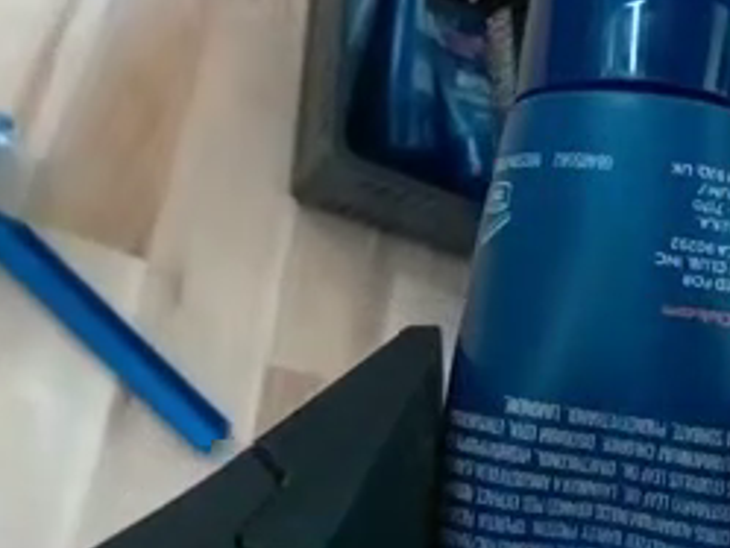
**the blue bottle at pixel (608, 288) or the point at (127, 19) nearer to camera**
The blue bottle at pixel (608, 288).

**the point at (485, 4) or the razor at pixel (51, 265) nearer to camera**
The razor at pixel (51, 265).

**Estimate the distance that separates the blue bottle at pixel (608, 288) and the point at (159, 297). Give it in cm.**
22.9 cm.

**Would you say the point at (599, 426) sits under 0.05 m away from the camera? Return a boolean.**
False

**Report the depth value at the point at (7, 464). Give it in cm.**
26.2 cm.

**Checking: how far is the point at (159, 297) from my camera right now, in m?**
0.301 m.

